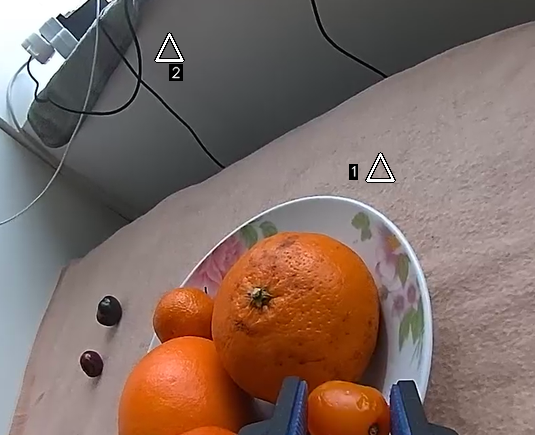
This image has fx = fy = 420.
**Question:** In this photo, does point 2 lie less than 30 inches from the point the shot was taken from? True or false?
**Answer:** True.

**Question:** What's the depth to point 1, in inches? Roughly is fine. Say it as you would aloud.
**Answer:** Ten inches.

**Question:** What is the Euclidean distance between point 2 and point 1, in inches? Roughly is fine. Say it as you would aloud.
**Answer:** Thirteen inches.

